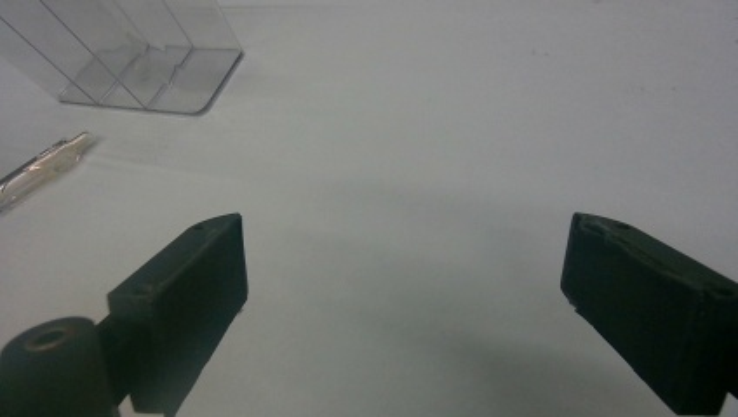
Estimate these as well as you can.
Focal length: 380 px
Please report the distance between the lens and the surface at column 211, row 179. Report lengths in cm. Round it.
Around 19 centimetres.
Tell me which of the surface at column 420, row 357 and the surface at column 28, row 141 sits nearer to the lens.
The surface at column 420, row 357.
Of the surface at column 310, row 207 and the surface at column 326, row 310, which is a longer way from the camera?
The surface at column 310, row 207.
